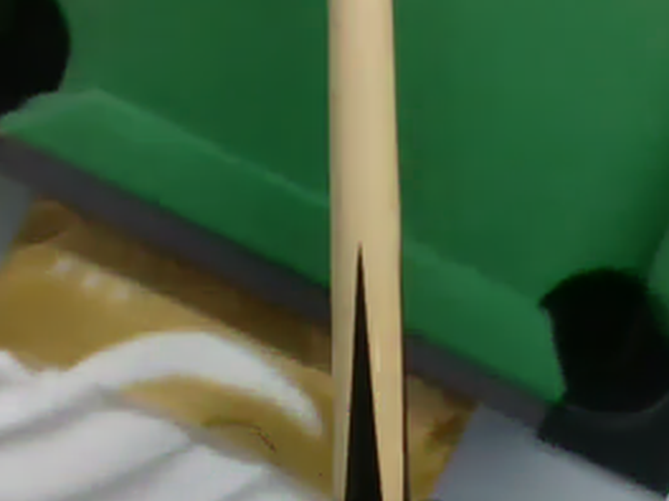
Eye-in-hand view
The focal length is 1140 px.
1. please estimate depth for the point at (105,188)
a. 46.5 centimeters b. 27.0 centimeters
b
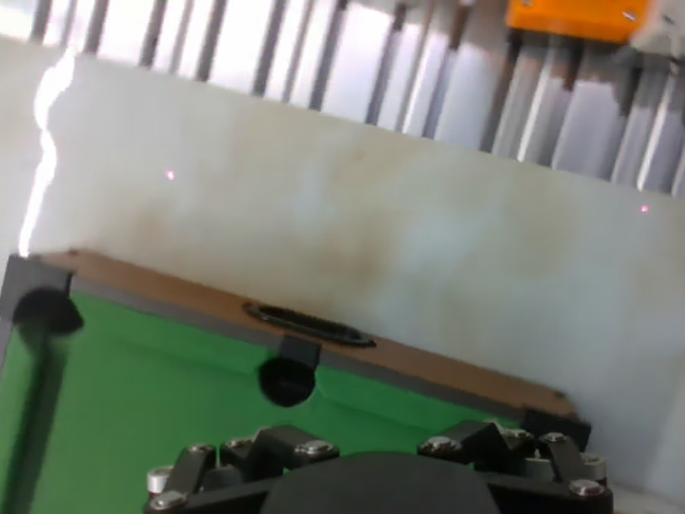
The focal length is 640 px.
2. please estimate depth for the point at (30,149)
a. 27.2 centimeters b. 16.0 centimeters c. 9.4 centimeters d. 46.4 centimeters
d
